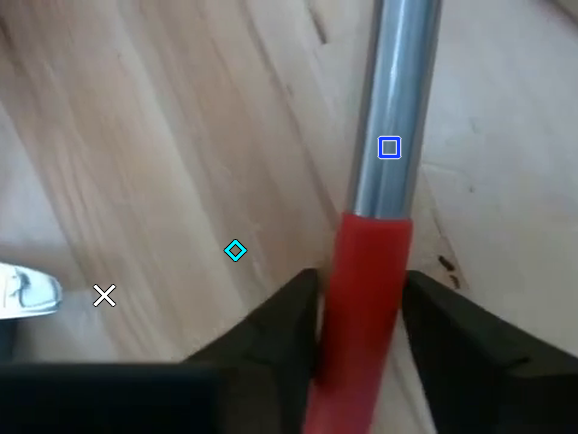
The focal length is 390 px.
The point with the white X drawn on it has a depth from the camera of 4.8 in.
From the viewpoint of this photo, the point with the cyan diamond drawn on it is 4.5 in away.
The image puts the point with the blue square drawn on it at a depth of 3.5 in.
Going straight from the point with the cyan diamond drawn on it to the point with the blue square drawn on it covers 2.1 in.
